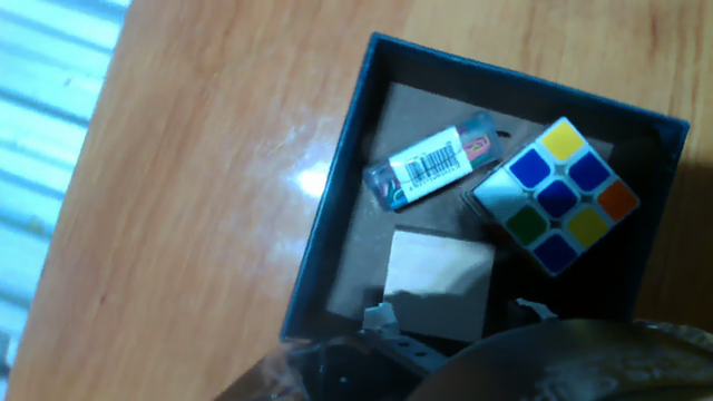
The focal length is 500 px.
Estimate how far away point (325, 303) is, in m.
0.285
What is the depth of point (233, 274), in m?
0.294
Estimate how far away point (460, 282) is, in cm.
24.8
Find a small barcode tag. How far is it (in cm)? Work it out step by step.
Position in the image: (431, 163)
Edge pixels: (399, 179), (461, 149)
Size in pixels = sqrt((461 - 399)**2 + (179 - 149)**2) = 69 px
True size ~ 3.5 cm
Depth = focal length * true size / size in pixels = 500 * 3.5 / 69 = 25.4 cm
